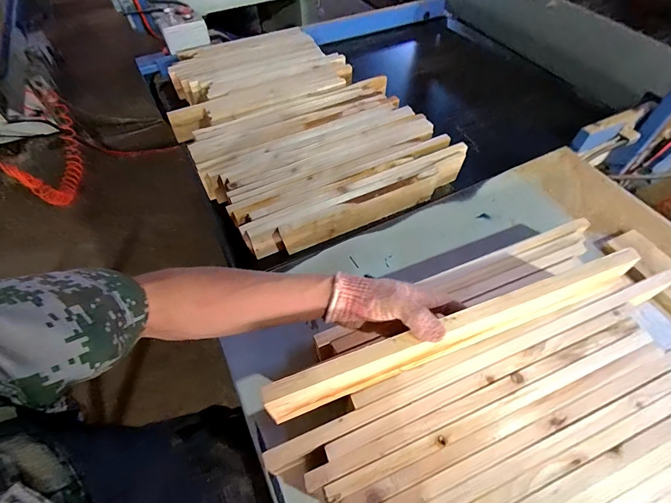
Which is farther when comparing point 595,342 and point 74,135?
point 74,135

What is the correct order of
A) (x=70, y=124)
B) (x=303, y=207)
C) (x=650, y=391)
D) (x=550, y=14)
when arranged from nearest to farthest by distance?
(x=650, y=391), (x=303, y=207), (x=550, y=14), (x=70, y=124)

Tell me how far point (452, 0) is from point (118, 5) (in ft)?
4.343

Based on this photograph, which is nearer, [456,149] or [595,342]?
[595,342]

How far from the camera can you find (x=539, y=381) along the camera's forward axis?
460mm

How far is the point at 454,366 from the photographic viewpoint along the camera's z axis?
0.471 meters

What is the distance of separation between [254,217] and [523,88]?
90.2 centimetres

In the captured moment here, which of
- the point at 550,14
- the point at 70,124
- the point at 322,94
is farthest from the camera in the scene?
the point at 70,124

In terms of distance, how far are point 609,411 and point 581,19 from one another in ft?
3.501

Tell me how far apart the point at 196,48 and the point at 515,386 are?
1180 mm

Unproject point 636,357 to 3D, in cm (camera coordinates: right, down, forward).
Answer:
(41.9, 14.7, 47.8)

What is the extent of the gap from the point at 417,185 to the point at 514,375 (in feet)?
1.302

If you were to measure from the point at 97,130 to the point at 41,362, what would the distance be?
101.38 inches

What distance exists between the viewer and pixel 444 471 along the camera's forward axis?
40.1 cm

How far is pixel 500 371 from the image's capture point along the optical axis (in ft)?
1.535

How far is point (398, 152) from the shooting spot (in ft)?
2.476

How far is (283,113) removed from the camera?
83.7 cm

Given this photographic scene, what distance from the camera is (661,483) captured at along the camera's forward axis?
0.396 meters

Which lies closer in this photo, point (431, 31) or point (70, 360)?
point (70, 360)

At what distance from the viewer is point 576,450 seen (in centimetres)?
41.4

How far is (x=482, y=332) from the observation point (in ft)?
1.422

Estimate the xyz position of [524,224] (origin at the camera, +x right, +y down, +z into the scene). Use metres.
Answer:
(0.393, -0.056, 0.714)

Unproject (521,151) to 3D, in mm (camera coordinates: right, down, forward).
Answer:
(559, -299, 1030)
